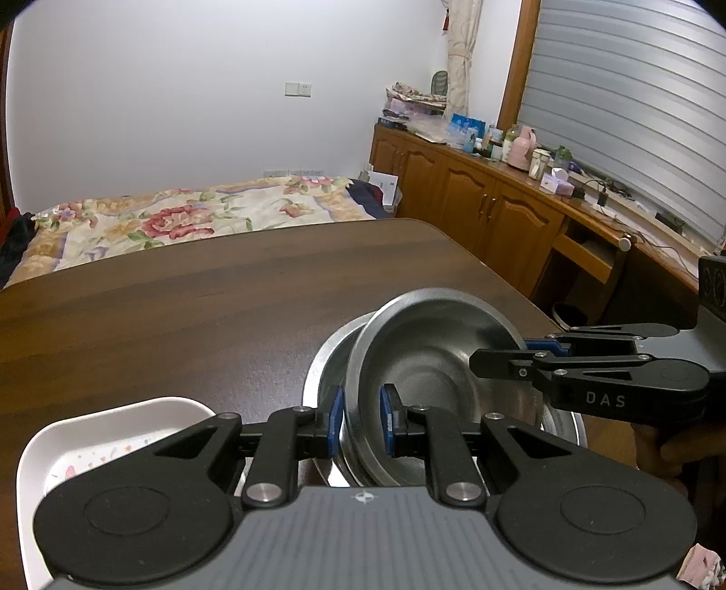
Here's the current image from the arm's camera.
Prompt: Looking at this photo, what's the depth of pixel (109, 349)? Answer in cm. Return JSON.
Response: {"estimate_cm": 22.6}

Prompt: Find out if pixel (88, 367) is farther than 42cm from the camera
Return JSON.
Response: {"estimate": false}

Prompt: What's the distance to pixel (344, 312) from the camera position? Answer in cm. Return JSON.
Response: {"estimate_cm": 31.9}

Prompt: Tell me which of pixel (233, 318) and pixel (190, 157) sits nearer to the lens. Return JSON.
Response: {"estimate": "pixel (233, 318)"}

